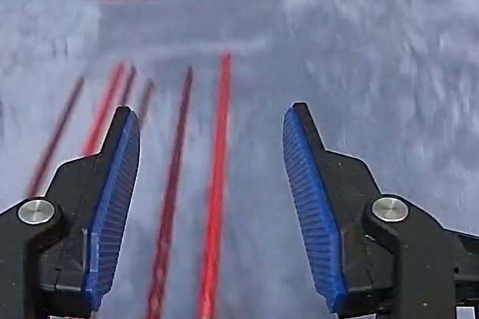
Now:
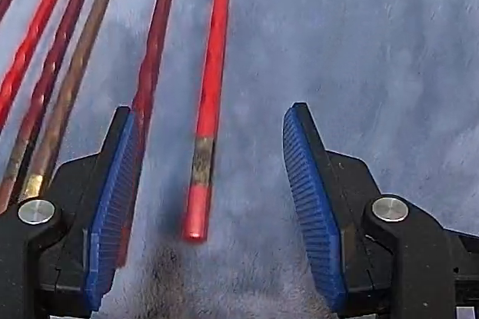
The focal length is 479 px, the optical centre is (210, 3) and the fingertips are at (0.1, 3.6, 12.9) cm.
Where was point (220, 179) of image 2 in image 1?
out of view
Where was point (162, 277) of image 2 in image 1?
out of view
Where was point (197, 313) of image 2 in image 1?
out of view
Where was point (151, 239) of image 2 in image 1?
out of view
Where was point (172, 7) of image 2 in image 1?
[177, 207]
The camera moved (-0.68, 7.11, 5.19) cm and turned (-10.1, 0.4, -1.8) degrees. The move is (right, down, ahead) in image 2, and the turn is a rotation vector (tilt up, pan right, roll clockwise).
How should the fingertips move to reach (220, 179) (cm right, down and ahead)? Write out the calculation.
Same point in image 1: out of view, so can't triangulate
Depth by eye ≈ 16.7 cm
Right of the camera ≈ 0.4 cm
Down from the camera ≈ 6.4 cm
Offset = (right, down, depth) − fingertips = (0.4, 6.4, 16.7) − (0.1, 3.6, 12.9) = (0.3, 2.8, 3.8) cm
Between the fingers? no
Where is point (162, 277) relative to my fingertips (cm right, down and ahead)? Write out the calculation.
Same point in image 1: out of view, so can't triangulate
Depth by eye ≈ 14.4 cm
Right of the camera ≈ -1.6 cm
Down from the camera ≈ 9.4 cm
Offset = (right, down, depth) − fingertips = (-1.6, 9.4, 14.4) − (0.1, 3.6, 12.9) = (-1.7, 5.8, 1.5) cm
Between the fingers? no
